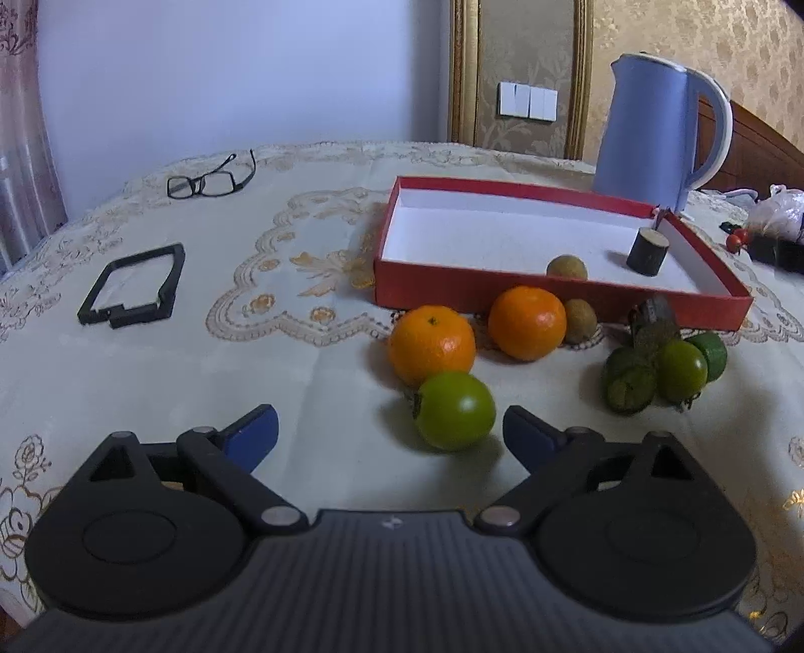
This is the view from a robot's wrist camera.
I need the width of the round green fruit at (453, 407). Measure in inches.
1.3 in.
How far away from the viewer does the red box at (456, 241) sit, in inches?
12.3 in.
